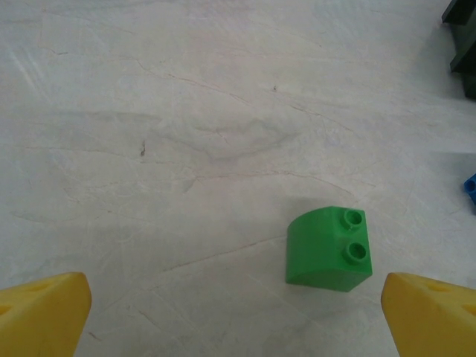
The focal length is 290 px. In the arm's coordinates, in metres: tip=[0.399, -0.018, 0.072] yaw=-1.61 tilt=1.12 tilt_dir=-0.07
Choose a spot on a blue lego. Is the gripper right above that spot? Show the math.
Blue lego: at (470, 185)
Spot straight below the gripper: (228, 325)
Error right in the picture: about 0.150 m
Error up in the picture: about 0.078 m
Picture right, in the arm's axes = (cos(yaw), sin(yaw)) = (cos(-1.61), sin(-1.61)) = (-0.039, -0.999)
Picture up, in the arm's axes = (-sin(yaw), cos(yaw)) = (0.999, -0.039)
Move = error right * picture right + error up * picture up = 0.150 * (-0.039, -0.999) + 0.078 * (0.999, -0.039) = (0.072, -0.153) m
Goal = tip + move = (0.399, -0.018) + (0.072, -0.153) = (0.471, -0.171) m
Distance to move = sqrt(0.072^2 + (-0.153)^2) = 0.169 m
Lined up (within 0.02 m)? 0.169 >= 0.02, so no
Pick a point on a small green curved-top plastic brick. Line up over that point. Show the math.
Small green curved-top plastic brick: at (328, 254)
Spot straight below the gripper: (228, 325)
Error right in the picture: about 0.043 m
Error up in the picture: about 0.023 m
Picture right, in the arm's axes = (cos(yaw), sin(yaw)) = (cos(-1.61), sin(-1.61)) = (-0.039, -0.999)
Picture up, in the arm's axes = (-sin(yaw), cos(yaw)) = (0.999, -0.039)
Move = error right * picture right + error up * picture up = 0.043 * (-0.039, -0.999) + 0.023 * (0.999, -0.039) = (0.021, -0.044) m
Goal = tip + move = (0.399, -0.018) + (0.021, -0.044) = (0.420, -0.062) m
Distance to move = sqrt(0.021^2 + (-0.044)^2) = 0.049 m
Lined up before the move (within 0.02 m)? 0.049 >= 0.02, so no
